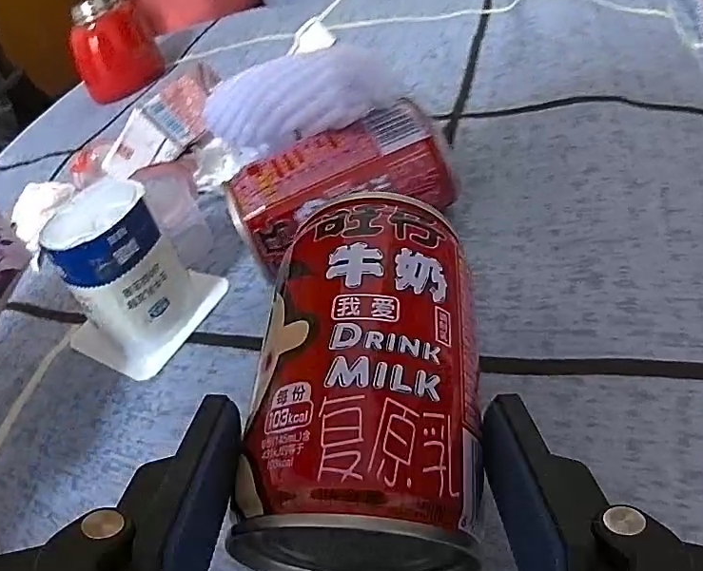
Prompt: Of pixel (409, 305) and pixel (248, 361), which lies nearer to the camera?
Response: pixel (409, 305)

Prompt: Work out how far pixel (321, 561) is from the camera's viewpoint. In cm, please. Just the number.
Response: 10.4

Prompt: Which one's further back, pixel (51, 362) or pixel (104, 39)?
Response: pixel (104, 39)

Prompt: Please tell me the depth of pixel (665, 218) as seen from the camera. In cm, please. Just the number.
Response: 20.6

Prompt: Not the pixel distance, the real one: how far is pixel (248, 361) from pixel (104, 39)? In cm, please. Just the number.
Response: 41.8

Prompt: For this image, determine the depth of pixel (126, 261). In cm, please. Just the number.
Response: 20.9

